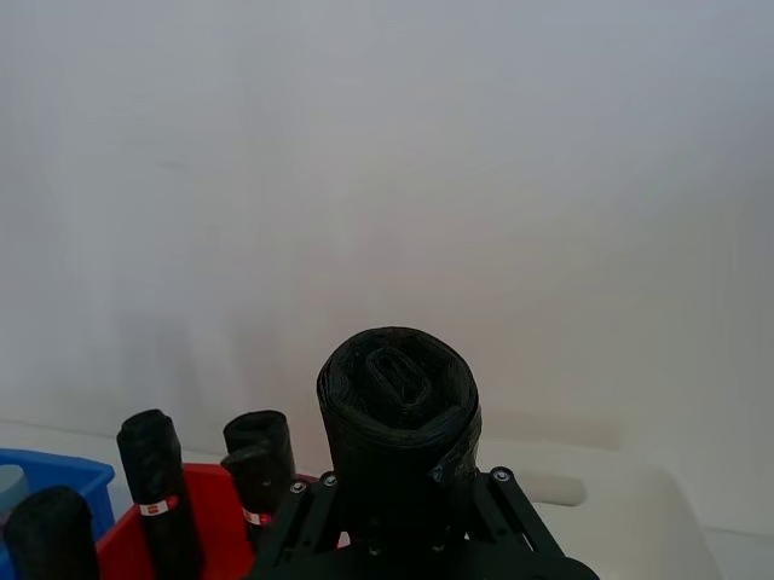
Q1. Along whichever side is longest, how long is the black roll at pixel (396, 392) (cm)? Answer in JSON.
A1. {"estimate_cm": 5.4}

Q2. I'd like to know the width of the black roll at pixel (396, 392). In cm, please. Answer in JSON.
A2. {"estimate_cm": 3.8}

